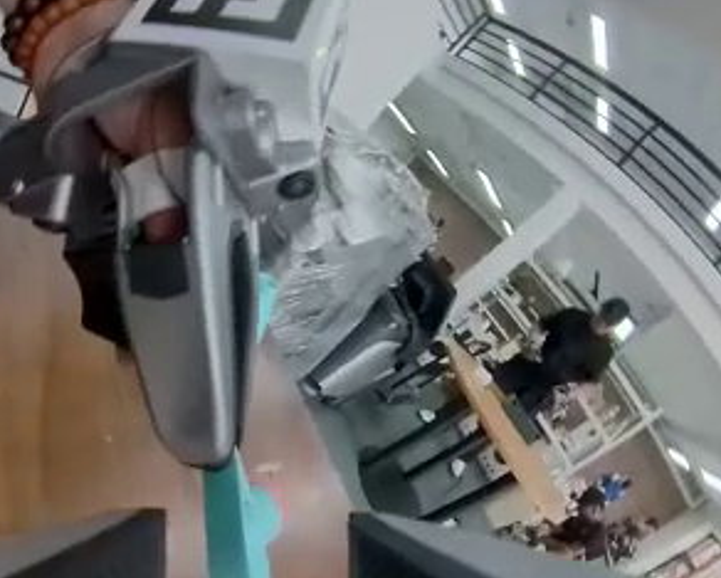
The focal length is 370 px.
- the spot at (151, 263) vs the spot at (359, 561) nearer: the spot at (359, 561)
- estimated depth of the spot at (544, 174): 3.844 meters
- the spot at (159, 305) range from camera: 0.099 meters
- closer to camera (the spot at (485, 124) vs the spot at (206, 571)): the spot at (206, 571)
